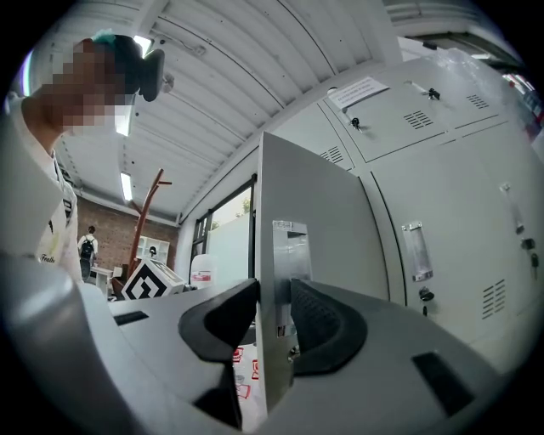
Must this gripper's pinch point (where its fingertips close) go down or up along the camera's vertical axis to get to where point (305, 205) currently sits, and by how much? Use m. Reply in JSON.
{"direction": "up", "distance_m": 0.065}

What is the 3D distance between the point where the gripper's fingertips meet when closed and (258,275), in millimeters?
6

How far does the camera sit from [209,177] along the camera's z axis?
7.811ft

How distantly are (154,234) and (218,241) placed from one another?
2.749 meters

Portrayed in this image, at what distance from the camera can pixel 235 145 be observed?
70.36 inches

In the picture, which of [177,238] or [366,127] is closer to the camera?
[366,127]

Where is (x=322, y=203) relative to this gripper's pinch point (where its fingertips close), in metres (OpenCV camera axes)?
(0.065, -0.068, 0.040)

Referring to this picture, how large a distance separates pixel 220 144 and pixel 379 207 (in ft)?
6.952

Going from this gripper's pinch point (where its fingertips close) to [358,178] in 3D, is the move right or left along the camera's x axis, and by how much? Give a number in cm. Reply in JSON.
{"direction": "right", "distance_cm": 20.1}

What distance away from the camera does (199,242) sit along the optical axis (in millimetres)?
3006

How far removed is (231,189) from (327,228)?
7.852 ft

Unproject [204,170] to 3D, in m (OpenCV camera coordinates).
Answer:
(-1.297, -0.860, 2.170)

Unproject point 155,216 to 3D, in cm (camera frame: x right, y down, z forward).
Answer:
(-369.0, 0.8, 316.6)

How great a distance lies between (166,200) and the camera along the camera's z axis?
9.394 ft

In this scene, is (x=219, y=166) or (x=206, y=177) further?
(x=206, y=177)

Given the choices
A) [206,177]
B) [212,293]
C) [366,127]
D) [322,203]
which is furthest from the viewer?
[206,177]

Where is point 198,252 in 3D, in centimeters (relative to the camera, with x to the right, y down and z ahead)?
(-191.7, 94.3, 294.6)

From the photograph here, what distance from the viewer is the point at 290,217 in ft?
0.415

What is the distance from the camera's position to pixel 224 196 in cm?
254.3

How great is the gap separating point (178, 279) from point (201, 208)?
327.2 centimetres

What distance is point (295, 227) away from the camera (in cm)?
12.6

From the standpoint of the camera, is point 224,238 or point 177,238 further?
point 177,238

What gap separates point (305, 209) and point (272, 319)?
114mm

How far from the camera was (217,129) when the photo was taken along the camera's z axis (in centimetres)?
150.3

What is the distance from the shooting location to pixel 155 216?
3187 mm

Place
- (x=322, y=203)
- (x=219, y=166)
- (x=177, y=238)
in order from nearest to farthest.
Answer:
(x=322, y=203), (x=219, y=166), (x=177, y=238)

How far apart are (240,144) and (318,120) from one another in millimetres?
1665
